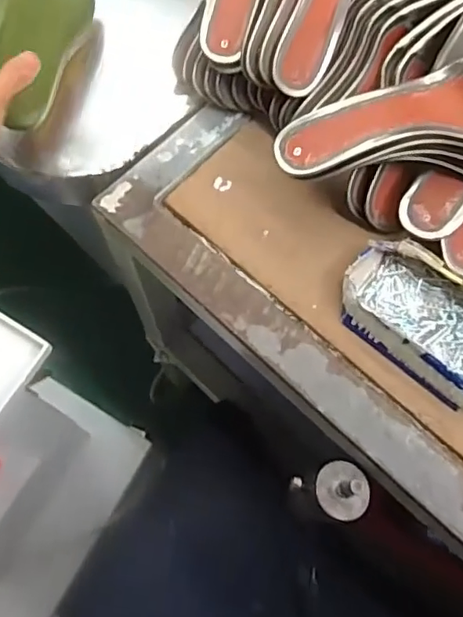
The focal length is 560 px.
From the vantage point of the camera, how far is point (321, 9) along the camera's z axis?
43.0 cm

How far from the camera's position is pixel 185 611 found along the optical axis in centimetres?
55.0

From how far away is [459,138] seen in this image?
0.40 metres

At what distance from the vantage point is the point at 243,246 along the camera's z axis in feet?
1.49

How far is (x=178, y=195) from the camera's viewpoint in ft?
1.54

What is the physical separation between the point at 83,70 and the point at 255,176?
0.747ft

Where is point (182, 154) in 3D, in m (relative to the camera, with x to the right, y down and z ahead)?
(-0.044, -0.140, 0.483)

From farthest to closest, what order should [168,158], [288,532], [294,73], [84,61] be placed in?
[288,532]
[84,61]
[168,158]
[294,73]

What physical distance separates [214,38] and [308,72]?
8.9cm

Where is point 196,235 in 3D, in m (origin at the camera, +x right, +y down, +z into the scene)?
(-0.029, -0.063, 0.456)

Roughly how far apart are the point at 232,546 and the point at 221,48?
0.47m

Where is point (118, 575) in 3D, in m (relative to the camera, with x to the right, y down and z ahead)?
(-0.103, 0.234, 0.553)

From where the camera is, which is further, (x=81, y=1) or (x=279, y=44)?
(x=81, y=1)

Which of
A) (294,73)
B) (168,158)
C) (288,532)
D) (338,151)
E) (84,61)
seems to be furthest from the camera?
(288,532)

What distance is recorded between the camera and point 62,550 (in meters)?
0.96

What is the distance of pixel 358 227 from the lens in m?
0.45

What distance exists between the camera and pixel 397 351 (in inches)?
16.23

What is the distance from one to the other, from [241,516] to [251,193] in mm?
330

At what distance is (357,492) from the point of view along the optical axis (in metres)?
0.43

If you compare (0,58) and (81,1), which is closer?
(0,58)

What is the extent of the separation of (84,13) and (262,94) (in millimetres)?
197

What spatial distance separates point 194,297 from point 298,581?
1.025 feet
